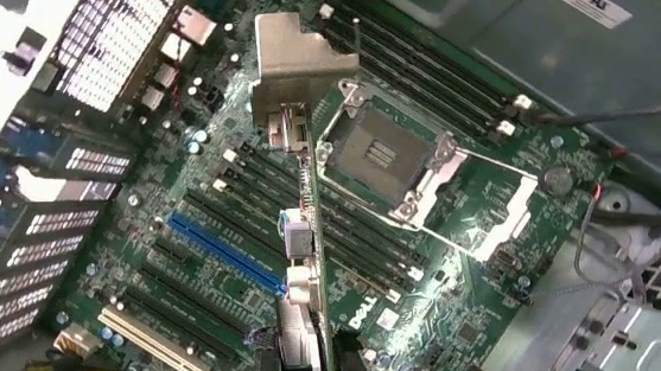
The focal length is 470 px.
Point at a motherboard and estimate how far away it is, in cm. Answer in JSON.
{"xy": [177, 286], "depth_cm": 32.9}
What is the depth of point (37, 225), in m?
0.247
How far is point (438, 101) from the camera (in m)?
0.325
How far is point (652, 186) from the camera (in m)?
0.336
